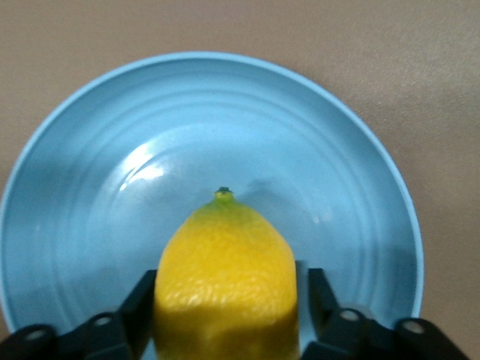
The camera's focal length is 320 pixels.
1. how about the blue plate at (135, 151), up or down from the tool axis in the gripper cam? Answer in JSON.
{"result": "up"}
